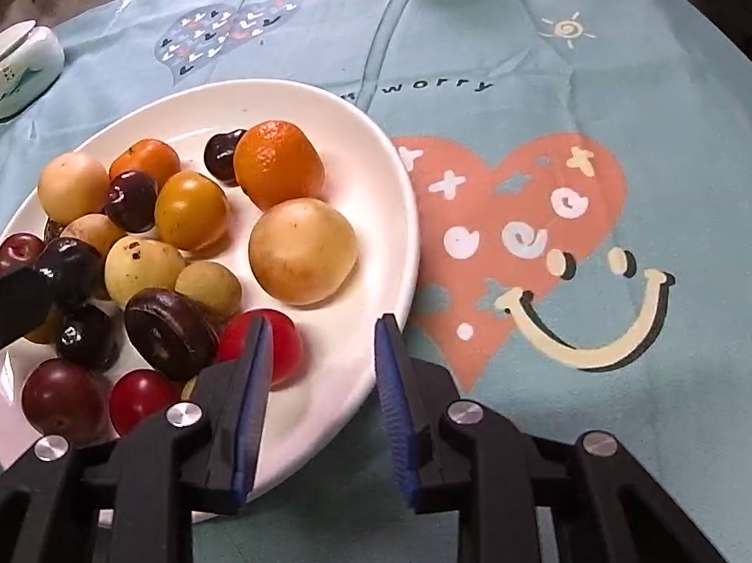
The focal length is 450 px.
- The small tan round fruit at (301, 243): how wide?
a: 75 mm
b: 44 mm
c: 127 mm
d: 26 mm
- b
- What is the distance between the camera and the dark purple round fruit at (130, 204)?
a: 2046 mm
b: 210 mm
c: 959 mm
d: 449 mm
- b
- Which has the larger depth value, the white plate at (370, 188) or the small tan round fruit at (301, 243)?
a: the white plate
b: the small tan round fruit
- a
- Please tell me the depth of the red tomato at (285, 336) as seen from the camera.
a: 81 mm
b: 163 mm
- b
